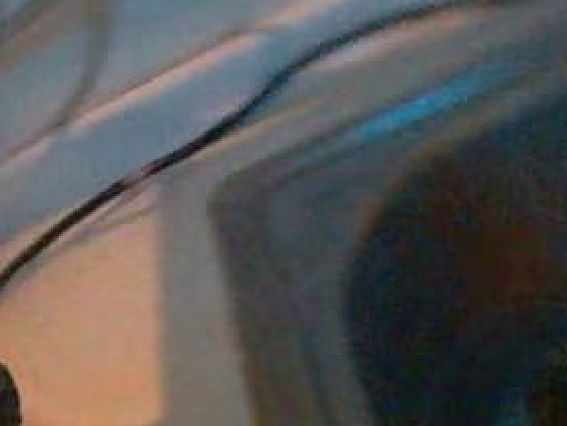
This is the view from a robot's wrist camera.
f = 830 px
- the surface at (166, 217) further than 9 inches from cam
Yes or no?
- Yes.
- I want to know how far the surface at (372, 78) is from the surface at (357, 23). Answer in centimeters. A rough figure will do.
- 3 centimeters.
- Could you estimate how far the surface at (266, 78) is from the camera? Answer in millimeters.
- 419 millimeters.
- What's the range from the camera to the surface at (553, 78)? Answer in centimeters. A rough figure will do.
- 35 centimeters.
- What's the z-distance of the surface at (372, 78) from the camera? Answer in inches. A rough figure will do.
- 16 inches.
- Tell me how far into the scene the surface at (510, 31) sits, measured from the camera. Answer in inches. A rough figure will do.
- 15 inches.
